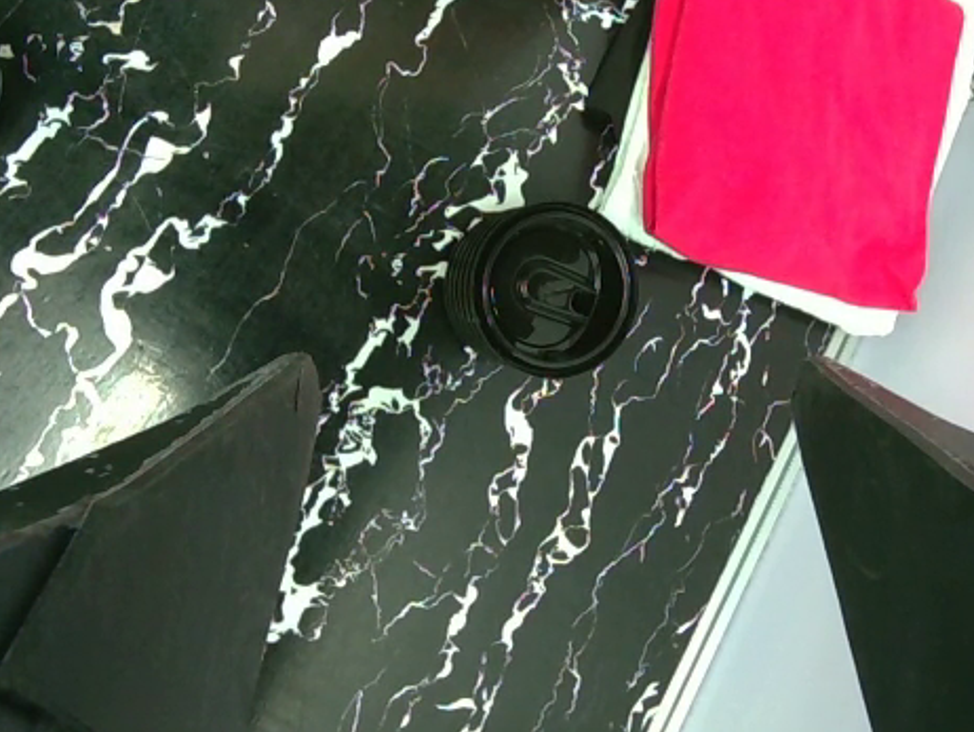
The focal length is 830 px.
Bucketing x into two bins where bin 0 is the left half, which does the pink cloth at (804, 53) fall in, column 0 or column 1? Column 1
Would the pink cloth at (804, 53) have to move rightward in the picture to reach its centre? No
